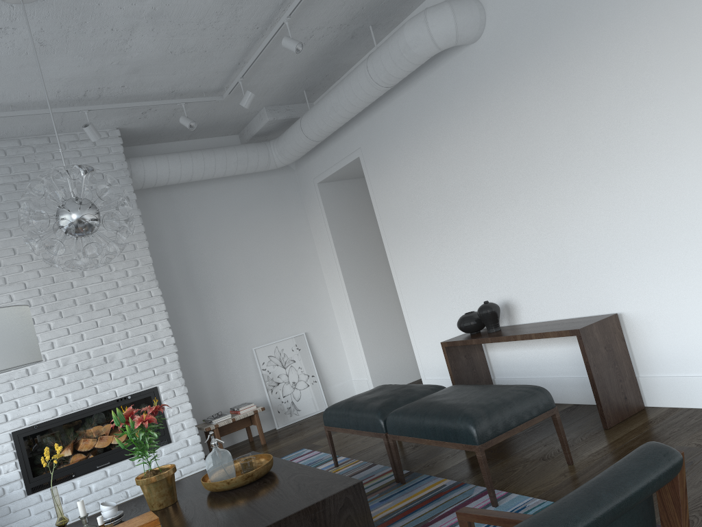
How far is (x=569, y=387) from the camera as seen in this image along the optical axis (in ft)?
14.2

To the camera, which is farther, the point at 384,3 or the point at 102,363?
the point at 102,363

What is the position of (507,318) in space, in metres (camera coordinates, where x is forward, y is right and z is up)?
(4.72, 1.22, -0.43)

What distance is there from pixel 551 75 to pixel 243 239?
3811mm

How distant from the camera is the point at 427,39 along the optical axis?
4281mm

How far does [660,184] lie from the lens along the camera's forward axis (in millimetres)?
3476

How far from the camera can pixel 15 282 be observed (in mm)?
4998

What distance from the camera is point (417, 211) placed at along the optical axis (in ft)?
17.6

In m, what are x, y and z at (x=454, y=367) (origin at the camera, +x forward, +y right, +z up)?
(4.79, 0.82, -0.82)

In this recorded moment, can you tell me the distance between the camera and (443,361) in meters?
5.53

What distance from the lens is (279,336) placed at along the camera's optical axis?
668 centimetres

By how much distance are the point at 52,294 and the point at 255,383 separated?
2250 mm

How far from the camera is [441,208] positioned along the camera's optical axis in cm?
511

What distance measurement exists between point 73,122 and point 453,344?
12.1 ft

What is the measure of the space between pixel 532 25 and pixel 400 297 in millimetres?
2781

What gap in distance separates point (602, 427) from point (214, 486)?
2.31 meters

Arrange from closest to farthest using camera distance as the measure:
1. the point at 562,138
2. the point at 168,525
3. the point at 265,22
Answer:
the point at 168,525, the point at 562,138, the point at 265,22

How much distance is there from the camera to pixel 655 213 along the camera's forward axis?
3535 mm

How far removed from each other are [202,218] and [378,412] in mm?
3526

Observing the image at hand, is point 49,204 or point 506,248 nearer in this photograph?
point 49,204

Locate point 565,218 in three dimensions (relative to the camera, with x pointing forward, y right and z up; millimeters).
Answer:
(4071, 1439, 301)

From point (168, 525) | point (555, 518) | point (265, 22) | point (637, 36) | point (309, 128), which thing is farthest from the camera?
point (309, 128)
